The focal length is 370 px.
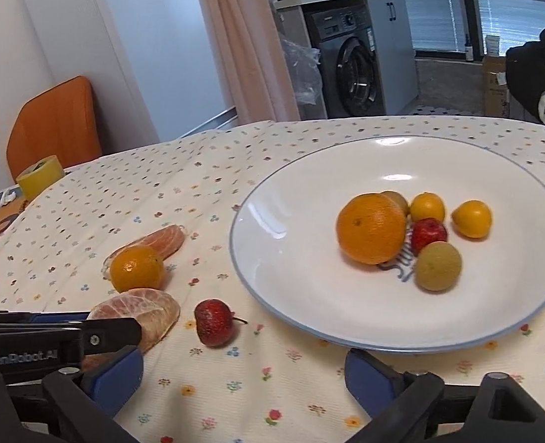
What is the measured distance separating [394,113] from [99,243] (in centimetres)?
219.8

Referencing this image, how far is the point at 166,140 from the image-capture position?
102.9cm

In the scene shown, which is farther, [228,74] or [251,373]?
[228,74]

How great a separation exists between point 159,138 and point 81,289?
2.658 ft

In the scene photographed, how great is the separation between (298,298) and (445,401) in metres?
0.127

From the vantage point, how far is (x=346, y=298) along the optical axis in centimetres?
20.3

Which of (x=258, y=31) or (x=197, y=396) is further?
(x=258, y=31)

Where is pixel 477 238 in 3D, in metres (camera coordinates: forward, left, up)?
(0.215, -0.133, -0.008)

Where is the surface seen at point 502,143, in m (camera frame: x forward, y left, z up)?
(0.332, -0.241, 0.088)

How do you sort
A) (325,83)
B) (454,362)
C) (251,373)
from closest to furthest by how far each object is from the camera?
(454,362) < (251,373) < (325,83)

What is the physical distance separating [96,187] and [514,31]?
2.657 meters

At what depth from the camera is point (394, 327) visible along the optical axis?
17.8cm

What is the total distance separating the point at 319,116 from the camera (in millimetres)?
1581

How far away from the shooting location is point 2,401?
5.8 cm

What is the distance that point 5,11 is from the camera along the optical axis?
94.3 cm

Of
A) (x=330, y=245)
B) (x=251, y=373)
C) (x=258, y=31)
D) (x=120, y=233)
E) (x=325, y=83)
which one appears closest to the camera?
(x=251, y=373)

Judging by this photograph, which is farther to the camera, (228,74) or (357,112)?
(357,112)

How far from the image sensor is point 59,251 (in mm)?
338

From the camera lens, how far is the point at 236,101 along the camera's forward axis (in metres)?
1.210

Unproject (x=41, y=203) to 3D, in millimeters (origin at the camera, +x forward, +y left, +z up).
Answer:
(438, 314, 33)

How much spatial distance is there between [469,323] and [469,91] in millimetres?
2584

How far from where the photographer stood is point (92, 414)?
6.2 cm

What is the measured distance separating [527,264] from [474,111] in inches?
100.82
